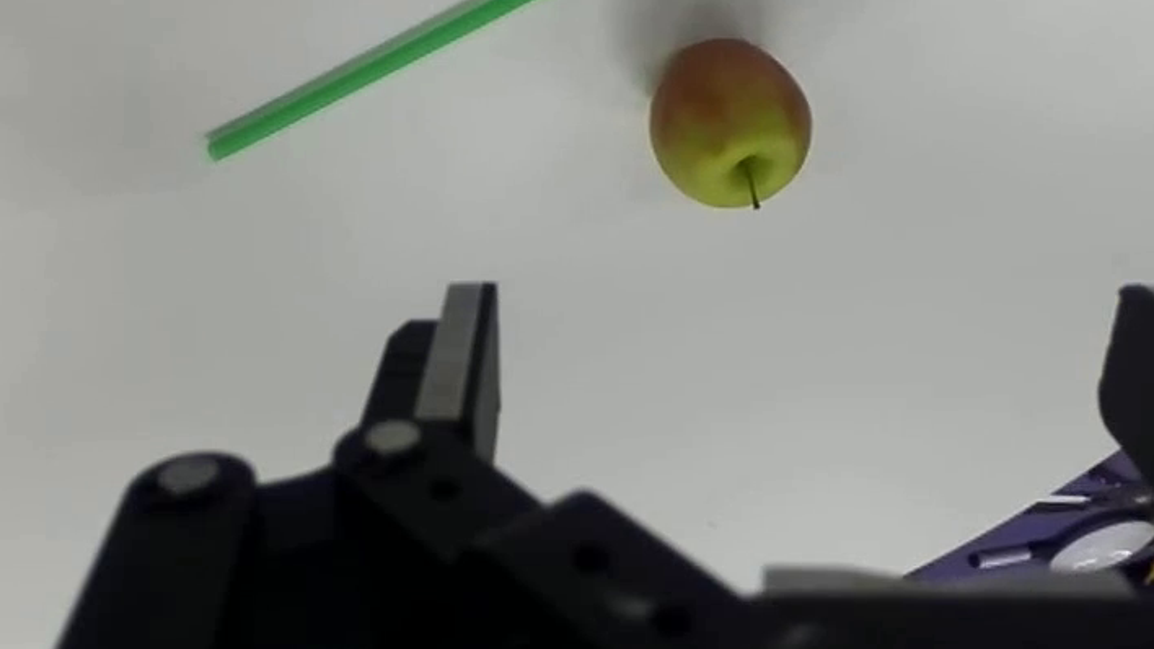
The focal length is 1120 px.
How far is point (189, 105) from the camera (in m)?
0.453
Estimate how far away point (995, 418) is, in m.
0.783
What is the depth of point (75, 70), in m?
0.431
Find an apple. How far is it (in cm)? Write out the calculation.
Position in the image: (727, 103)
Edges: (731, 39), (731, 207)
Size in the image = 207 - 39 = 168 px
True size ~ 6.9 cm
Depth = focal length * true size / size in the image = 1120 * 6.9 / 168 = 46.0 cm
